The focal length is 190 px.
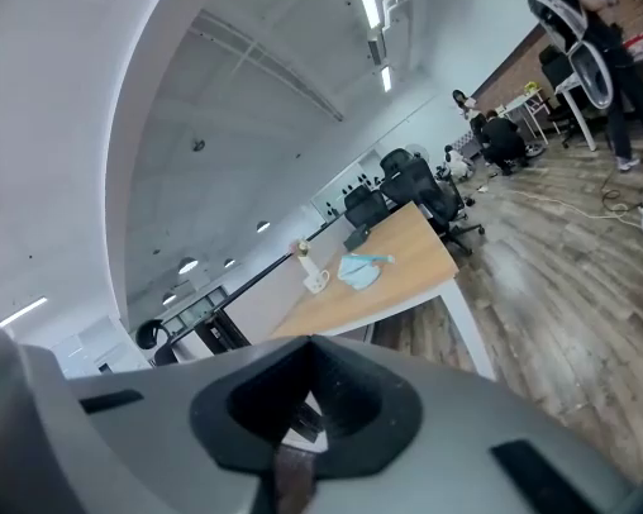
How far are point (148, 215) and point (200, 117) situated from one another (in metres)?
2.333

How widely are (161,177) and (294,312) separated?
3603 millimetres

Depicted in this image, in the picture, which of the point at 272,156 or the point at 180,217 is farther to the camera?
the point at 272,156

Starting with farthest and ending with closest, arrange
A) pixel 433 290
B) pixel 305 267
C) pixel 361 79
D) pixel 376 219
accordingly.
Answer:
1. pixel 361 79
2. pixel 376 219
3. pixel 305 267
4. pixel 433 290

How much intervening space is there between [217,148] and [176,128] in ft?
3.454

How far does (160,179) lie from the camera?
2.605m

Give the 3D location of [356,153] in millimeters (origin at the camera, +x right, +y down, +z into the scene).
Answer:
(1093, -3131, 5298)

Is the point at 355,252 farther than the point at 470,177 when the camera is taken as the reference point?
No

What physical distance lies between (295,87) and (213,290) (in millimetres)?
6373

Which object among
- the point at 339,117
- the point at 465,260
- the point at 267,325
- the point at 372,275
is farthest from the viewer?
the point at 339,117

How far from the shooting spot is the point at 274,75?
2190mm

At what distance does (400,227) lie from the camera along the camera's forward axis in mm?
1017

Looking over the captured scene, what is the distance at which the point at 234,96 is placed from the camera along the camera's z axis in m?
2.282

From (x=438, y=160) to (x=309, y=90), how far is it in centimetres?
377.7

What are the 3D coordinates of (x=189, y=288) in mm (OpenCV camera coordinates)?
(-4567, 1154, 5781)

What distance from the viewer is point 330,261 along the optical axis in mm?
1508

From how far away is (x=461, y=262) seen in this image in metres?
1.567

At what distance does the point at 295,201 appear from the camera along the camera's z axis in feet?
20.006

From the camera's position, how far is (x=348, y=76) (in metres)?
3.275

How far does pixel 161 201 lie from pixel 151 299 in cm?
389.6

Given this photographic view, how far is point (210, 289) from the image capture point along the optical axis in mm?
6056

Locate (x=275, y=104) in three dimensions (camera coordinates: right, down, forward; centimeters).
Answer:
(-89.0, -300.6, 302.9)

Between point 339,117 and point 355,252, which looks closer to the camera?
point 355,252
